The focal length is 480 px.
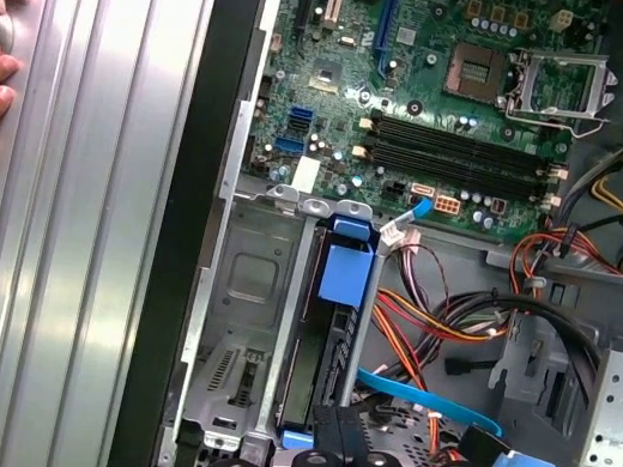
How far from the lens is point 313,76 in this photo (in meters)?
0.36

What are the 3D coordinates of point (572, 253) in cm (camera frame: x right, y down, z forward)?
(18.8, 1.4, 34.2)

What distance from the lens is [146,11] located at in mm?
373

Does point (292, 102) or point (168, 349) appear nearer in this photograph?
point (168, 349)

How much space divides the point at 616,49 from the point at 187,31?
0.33m

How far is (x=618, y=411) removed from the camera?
229 mm

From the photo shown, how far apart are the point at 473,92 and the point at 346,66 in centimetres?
10.0

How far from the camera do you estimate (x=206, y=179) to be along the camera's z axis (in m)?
0.21

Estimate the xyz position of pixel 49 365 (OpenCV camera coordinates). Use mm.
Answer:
(-215, 109, 380)

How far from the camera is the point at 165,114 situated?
378 mm

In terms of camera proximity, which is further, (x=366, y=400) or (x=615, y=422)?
(x=366, y=400)

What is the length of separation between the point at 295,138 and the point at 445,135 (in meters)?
0.12

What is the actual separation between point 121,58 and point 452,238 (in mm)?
300

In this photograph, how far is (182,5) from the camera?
37.4 cm

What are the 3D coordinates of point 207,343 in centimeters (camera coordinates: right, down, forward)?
(-8.4, 8.8, 37.8)

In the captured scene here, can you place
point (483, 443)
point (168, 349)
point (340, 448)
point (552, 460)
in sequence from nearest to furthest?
1. point (340, 448)
2. point (483, 443)
3. point (168, 349)
4. point (552, 460)

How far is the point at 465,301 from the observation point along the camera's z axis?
341mm

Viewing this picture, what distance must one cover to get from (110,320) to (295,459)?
0.32 m

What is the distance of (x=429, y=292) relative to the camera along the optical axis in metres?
0.38

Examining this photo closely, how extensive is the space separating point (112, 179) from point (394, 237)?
9.00 inches

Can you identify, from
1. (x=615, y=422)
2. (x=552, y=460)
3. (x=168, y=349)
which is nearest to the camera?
(x=168, y=349)

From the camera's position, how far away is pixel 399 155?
364mm

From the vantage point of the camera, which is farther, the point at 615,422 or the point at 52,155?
the point at 52,155
